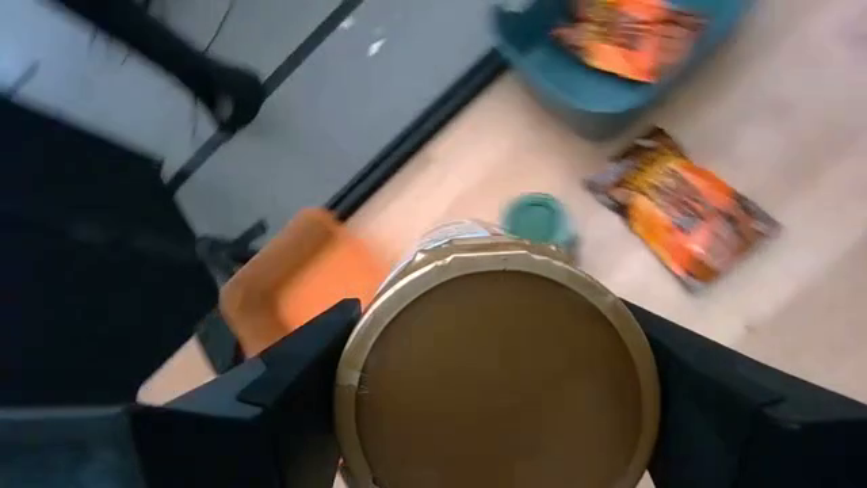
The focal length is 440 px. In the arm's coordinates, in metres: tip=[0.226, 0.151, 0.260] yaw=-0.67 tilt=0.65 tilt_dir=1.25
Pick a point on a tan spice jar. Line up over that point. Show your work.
Tan spice jar: pixel (497, 359)
Spot straight below the gripper: (477, 324)
Gap right in the picture ≈ 0.008 m
Gap up in the picture ≈ -0.009 m
Picture right, in the arm's axes = (cos(yaw), sin(yaw)) = (cos(-0.67), sin(-0.67)) = (0.784, -0.621)
Picture up, in the arm's axes = (-sin(yaw), cos(yaw)) = (0.621, 0.784)
Move = gap right × picture right + gap up × picture up = 0.008 × (0.784, -0.621) + (-0.009) × (0.621, 0.784) = (0.001, -0.012) m
Goal = tip + move = (0.226, 0.151) + (0.001, -0.012) = (0.227, 0.139) m
Distance to move = √(0.001² + (-0.012)²) = 0.012 m
Lined up before the move (within 0.02 m)? 0.012 < 0.02, so yes
